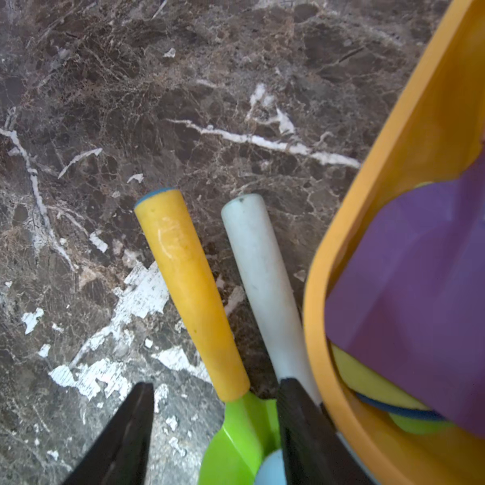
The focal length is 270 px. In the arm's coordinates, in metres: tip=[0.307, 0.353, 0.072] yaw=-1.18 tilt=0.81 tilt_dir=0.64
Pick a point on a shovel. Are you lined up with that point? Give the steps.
Shovel: at (247, 438)
Spot straight below the gripper: (231, 382)
Error right in the image ≈ 0.005 m
Error up in the image ≈ -0.024 m
Image right, in the arm's axes = (cos(yaw), sin(yaw)) = (cos(-1.18), sin(-1.18)) = (0.381, -0.925)
Image up, in the arm's axes = (-sin(yaw), cos(yaw)) = (0.925, 0.381)
Move = error right · image right + error up · image up = 0.005 · (0.381, -0.925) + (-0.024) · (0.925, 0.381) = (-0.020, -0.014) m
New position = tip + move = (0.307, 0.353) + (-0.020, -0.014) = (0.287, 0.339) m
Distance to move = √((-0.020)² + (-0.014)²) = 0.024 m
Lined up (within 0.02 m)? 0.024 ≥ 0.02, so no
